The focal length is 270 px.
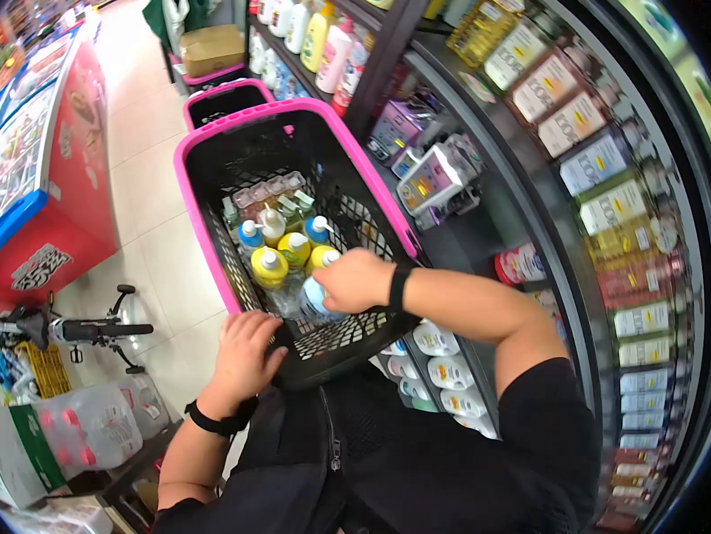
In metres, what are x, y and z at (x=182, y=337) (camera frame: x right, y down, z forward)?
(-0.813, 0.339, 1.080)

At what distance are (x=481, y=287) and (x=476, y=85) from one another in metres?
0.337

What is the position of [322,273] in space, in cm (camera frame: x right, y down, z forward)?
(-5.0, 1.1, 41.4)

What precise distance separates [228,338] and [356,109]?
0.558 metres

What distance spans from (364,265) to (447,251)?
0.402 meters

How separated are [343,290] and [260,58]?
3.732ft

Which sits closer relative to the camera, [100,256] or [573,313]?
[573,313]

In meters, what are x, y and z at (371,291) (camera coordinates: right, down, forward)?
(0.021, 0.033, 0.363)

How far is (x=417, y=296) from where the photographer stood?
333mm

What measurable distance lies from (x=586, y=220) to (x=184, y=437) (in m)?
0.715

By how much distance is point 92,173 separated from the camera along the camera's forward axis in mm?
822

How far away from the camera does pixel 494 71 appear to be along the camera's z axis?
1.126ft

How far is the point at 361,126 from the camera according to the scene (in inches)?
23.89

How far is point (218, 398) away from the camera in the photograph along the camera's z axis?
31.3 centimetres

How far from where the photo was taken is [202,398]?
312 mm

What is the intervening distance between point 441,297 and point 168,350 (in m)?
1.307

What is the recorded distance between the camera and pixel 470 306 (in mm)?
307

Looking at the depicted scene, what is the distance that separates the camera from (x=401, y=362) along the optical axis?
1.221 meters

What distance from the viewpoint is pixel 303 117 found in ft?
2.249
